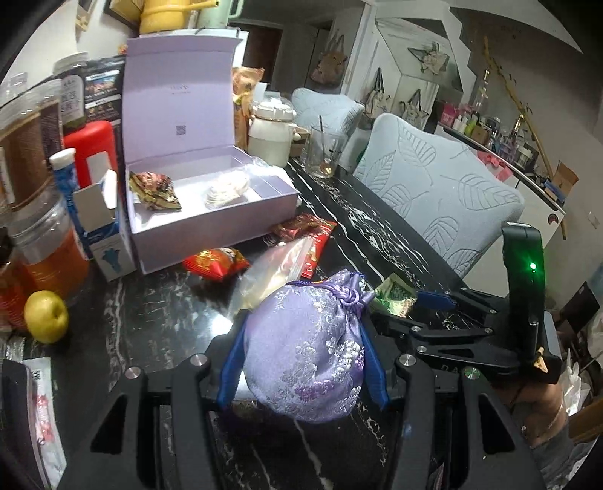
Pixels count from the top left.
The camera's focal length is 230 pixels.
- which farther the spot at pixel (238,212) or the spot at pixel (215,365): The spot at pixel (238,212).
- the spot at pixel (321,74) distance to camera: 1821 mm.
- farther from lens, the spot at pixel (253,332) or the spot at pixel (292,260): The spot at pixel (292,260).
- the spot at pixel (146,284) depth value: 217 mm.
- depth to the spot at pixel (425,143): 478 mm.
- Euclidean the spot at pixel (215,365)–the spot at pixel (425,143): 626 mm.
